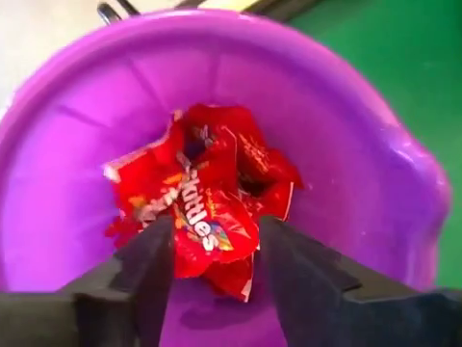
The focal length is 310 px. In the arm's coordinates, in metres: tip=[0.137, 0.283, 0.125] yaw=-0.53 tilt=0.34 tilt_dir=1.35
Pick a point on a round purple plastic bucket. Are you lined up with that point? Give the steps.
Round purple plastic bucket: pixel (168, 61)
Spot straight below the gripper: (222, 212)
Error right in the picture ≈ -0.020 m
Error up in the picture ≈ 0.064 m
Picture right, in the arm's axes = (cos(yaw), sin(yaw)) = (cos(-0.53), sin(-0.53)) = (0.863, -0.506)
Picture up, in the arm's axes = (-sin(yaw), cos(yaw)) = (0.506, 0.863)
Move = error right * picture right + error up * picture up = -0.020 * (0.863, -0.506) + 0.064 * (0.506, 0.863) = (0.015, 0.065) m
Target = tip + move = (0.137, 0.283) + (0.015, 0.065) = (0.152, 0.348) m
Distance to move = sqrt(0.015^2 + 0.065^2) = 0.067 m
Lined up (within 0.02 m)? 0.067 >= 0.02, so no
